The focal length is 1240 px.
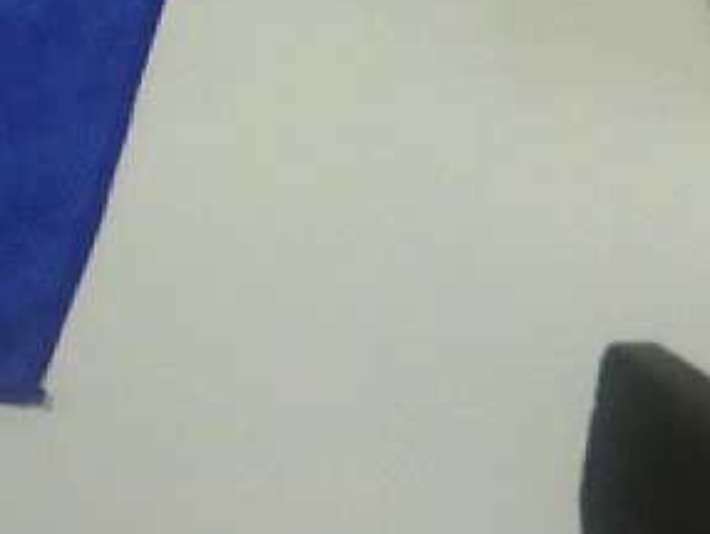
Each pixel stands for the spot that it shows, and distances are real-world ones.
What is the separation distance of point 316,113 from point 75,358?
12.5 centimetres

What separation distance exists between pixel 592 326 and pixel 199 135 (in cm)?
14.6

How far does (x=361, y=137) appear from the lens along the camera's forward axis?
1.450 feet

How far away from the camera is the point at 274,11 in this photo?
0.471m

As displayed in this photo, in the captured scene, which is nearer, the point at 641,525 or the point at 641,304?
the point at 641,525

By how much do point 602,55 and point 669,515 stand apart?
0.379 meters

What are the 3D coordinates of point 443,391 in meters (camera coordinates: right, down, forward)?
(0.026, 0.037, 0.396)

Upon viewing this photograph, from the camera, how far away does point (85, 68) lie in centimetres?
44.6

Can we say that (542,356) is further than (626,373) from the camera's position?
Yes

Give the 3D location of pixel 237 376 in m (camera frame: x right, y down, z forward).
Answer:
(-0.037, 0.034, 0.392)

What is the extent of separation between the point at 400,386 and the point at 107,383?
0.091m

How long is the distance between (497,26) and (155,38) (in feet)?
0.426

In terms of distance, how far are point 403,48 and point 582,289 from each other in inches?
4.46

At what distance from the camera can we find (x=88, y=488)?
0.371m

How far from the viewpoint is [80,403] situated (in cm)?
38.5

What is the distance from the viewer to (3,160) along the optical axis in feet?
1.391

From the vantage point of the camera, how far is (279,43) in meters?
0.462

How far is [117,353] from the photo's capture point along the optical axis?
0.394m

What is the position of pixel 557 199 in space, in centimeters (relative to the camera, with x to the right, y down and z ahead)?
(6.8, -2.3, 43.5)

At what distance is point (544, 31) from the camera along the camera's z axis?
474 mm
